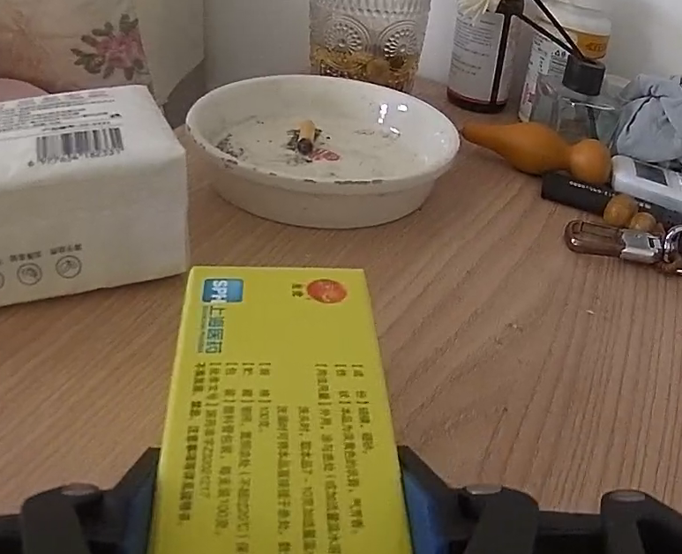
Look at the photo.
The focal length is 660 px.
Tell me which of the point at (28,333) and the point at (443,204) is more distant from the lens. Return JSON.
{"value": "point at (443,204)"}
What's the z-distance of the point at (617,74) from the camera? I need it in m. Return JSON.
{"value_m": 0.415}
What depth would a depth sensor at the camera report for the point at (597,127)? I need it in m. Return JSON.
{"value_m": 0.360}
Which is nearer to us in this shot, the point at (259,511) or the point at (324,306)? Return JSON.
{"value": "point at (259,511)"}
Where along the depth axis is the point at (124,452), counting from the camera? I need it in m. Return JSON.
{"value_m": 0.178}
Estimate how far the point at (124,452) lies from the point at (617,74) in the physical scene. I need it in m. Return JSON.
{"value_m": 0.399}
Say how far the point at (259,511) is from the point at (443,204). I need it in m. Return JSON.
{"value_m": 0.231}
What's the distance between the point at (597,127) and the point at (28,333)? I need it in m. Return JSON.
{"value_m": 0.319}
